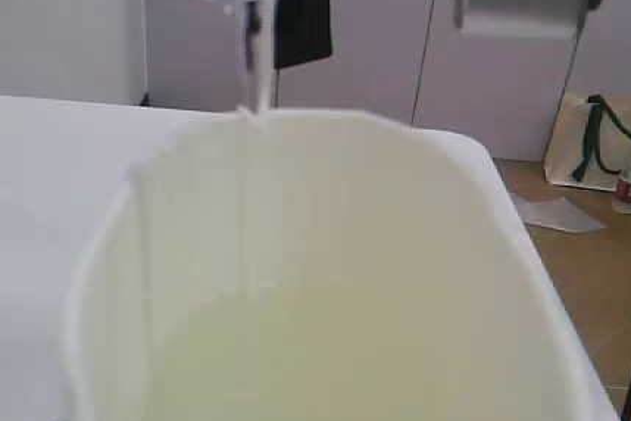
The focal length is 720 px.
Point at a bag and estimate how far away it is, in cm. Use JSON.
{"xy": [600, 134], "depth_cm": 202.2}
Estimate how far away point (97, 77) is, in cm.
155.3
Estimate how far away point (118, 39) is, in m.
1.67
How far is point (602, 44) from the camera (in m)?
1.98
